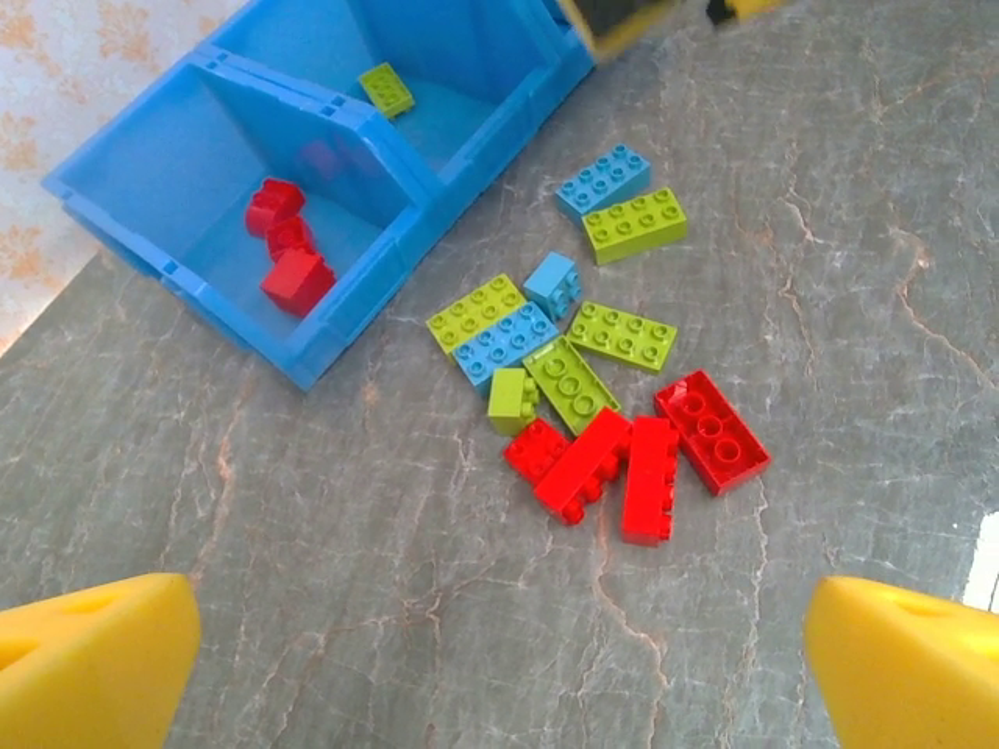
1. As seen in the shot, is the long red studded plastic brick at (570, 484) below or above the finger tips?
Above
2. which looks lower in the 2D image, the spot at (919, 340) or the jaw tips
The jaw tips
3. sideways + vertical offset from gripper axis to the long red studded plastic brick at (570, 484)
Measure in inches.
Right: 1.5 inches; down: 4.8 inches
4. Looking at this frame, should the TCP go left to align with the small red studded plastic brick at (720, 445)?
No
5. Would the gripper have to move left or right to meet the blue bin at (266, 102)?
Left
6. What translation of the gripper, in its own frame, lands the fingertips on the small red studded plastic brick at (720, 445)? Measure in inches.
Right: 4.7 inches; down: 4.2 inches; forward: 8.4 inches
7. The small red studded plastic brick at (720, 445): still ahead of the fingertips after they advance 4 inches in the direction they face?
Yes
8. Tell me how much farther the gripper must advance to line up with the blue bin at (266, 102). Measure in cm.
40.2 centimetres
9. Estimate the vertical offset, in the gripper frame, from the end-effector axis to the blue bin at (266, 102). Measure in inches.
Up: 2.3 inches
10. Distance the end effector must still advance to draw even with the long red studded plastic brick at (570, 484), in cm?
20.2 centimetres
